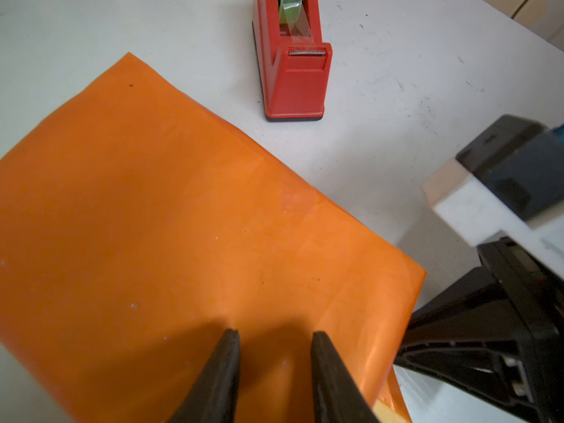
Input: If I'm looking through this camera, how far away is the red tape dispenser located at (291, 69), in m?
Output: About 0.199 m from the camera.
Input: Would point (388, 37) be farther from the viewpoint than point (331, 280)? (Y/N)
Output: Y
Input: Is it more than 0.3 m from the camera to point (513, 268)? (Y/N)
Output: N
